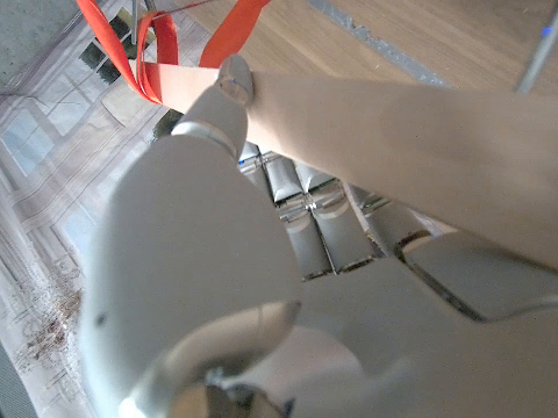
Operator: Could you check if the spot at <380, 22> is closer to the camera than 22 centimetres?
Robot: No.
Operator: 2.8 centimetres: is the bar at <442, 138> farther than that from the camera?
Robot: Yes.
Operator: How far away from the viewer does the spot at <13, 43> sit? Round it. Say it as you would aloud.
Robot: Seventy-three centimetres.
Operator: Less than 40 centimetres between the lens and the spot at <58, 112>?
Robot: No.
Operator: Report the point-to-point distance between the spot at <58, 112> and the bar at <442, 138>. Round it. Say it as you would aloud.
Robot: Ninety-three centimetres.
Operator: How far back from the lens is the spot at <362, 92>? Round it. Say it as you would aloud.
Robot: Eight centimetres.
